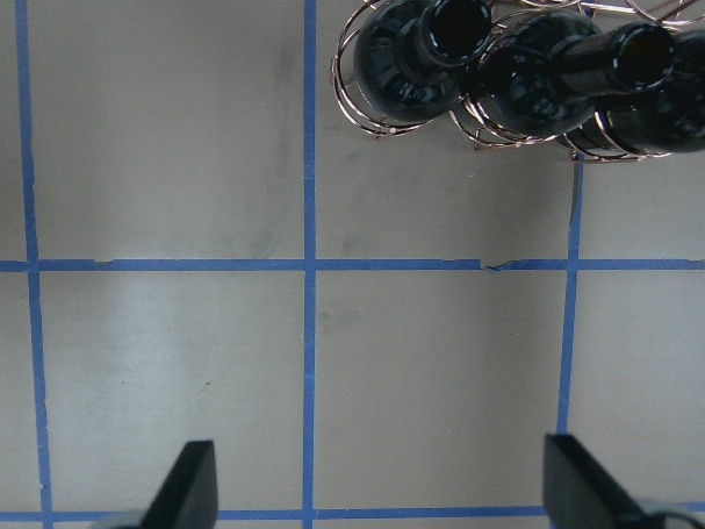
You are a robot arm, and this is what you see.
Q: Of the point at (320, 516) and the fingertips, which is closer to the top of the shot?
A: the fingertips
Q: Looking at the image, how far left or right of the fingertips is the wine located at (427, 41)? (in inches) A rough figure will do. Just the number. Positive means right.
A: 1
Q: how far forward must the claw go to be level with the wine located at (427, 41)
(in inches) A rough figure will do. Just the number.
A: 3
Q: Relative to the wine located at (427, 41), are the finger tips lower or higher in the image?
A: lower
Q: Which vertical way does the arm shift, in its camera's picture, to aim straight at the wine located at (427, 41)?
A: up
